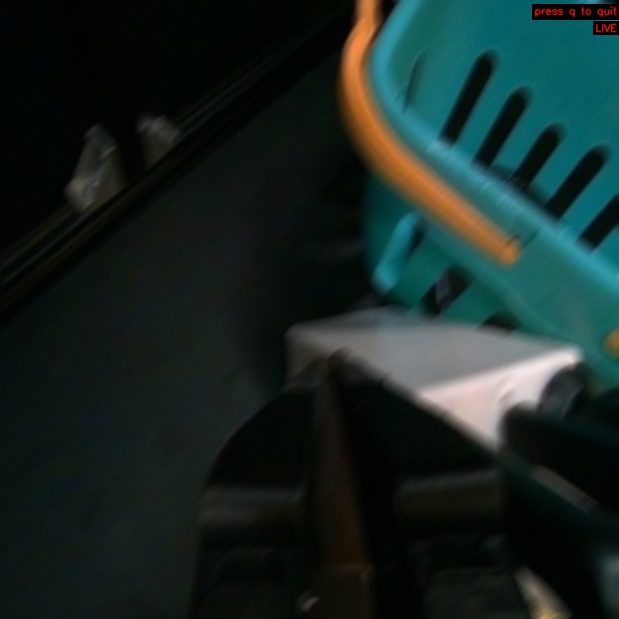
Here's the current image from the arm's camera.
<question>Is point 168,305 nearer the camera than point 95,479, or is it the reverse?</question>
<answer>Point 95,479</answer>
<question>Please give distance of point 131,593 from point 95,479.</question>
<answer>0.05 metres</answer>
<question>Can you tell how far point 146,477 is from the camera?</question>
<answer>0.21 metres</answer>
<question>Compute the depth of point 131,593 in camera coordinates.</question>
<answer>0.19 metres</answer>
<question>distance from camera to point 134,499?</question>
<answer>0.21 metres</answer>
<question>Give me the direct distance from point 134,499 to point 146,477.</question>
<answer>0.01 metres</answer>
